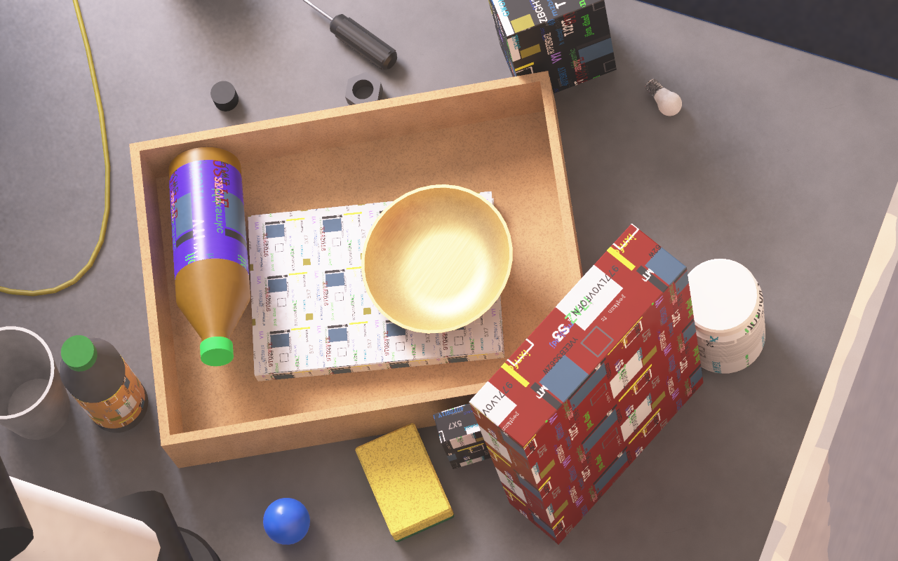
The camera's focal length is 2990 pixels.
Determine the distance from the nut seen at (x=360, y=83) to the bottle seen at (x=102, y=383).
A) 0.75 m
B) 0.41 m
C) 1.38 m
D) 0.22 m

B

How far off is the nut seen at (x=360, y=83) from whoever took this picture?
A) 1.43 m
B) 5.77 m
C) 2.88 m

C

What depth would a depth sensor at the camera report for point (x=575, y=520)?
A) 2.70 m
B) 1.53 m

A

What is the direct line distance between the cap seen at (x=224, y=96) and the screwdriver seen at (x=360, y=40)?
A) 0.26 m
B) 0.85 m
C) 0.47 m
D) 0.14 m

D

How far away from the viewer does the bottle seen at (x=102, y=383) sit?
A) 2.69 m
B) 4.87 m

A

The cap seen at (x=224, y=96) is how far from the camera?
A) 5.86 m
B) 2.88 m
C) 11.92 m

B

